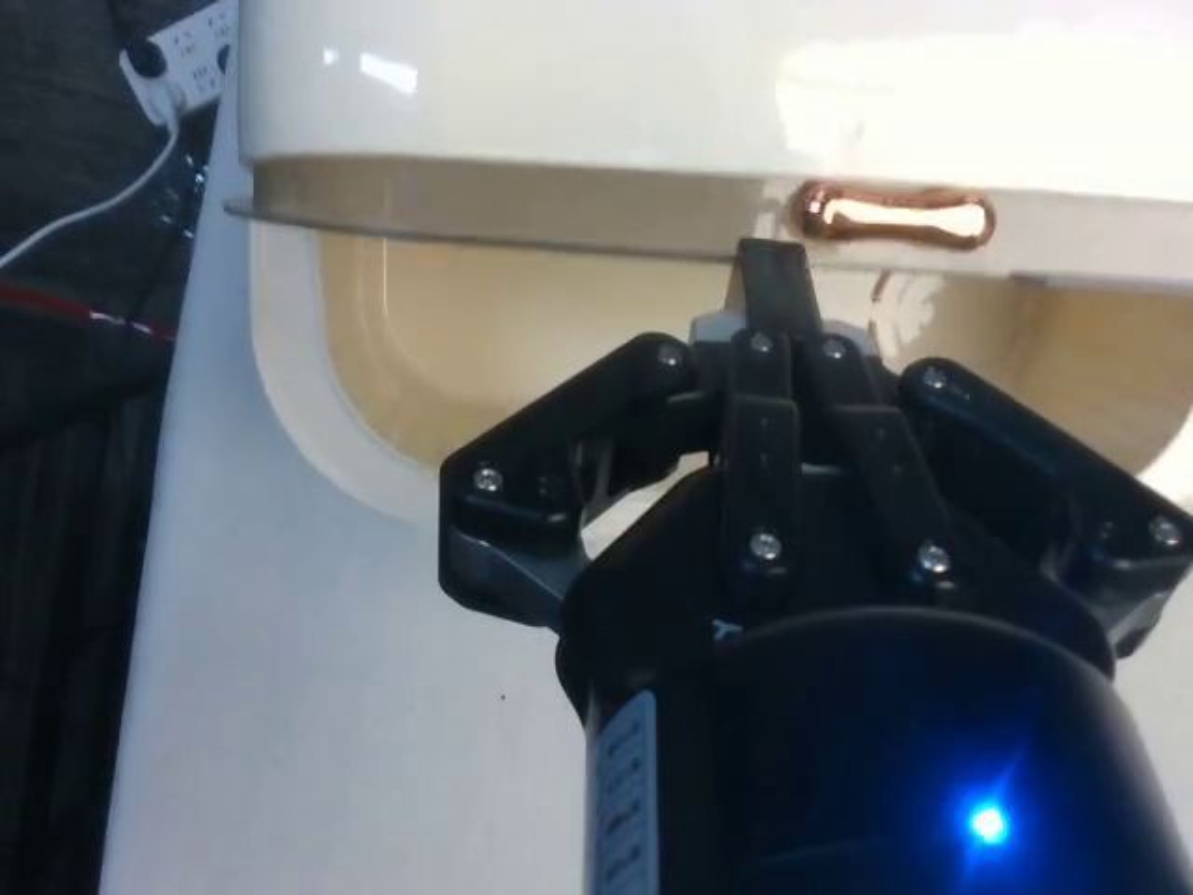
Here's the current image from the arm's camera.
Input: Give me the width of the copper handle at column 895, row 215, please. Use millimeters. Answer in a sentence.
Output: The span of the copper handle at column 895, row 215 from edge to edge is 11 mm.
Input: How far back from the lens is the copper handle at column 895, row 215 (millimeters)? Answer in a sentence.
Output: The estimated depth of the copper handle at column 895, row 215 from the camera is 247 mm.
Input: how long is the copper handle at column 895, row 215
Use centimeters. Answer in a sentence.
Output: At its longest, the copper handle at column 895, row 215 measures roughly 4.5 cm.
